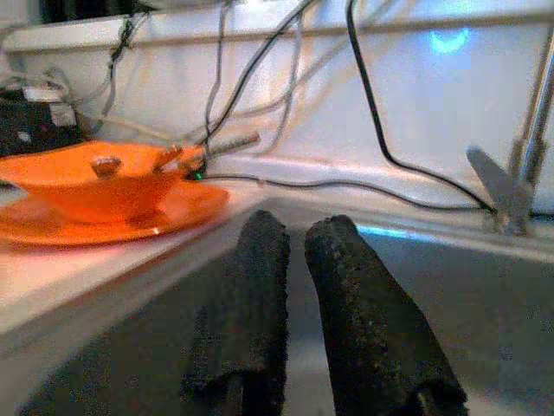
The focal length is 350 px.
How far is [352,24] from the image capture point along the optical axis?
0.331 metres

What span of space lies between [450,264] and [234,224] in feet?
0.704

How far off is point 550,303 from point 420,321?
1.055 ft

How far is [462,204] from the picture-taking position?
0.385 m

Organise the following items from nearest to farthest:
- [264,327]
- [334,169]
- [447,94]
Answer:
[264,327] < [447,94] < [334,169]

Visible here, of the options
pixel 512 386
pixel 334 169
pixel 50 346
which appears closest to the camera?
pixel 50 346

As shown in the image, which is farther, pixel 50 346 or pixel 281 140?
pixel 281 140

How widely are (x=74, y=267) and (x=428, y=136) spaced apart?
1.257 ft

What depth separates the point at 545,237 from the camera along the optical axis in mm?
322

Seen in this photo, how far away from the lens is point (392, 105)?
410 mm

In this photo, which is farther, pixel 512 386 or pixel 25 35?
pixel 25 35

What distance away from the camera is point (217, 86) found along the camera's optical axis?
0.506 m

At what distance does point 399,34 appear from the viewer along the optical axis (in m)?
0.387

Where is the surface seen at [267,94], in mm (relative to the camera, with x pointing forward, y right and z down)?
(470, -12, -147)

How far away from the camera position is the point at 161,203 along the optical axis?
38.9 centimetres

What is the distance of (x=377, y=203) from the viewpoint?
1.366ft

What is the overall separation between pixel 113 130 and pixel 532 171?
61.9cm

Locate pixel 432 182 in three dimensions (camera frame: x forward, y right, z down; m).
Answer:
(0.399, 0.180, -0.024)

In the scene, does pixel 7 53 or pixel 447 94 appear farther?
pixel 7 53

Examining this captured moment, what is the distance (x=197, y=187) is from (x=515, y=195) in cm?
32.6

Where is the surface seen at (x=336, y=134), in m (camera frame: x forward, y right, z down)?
(0.450, 0.077, -0.089)

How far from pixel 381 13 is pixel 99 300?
1.243 ft

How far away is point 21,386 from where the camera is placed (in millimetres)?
164
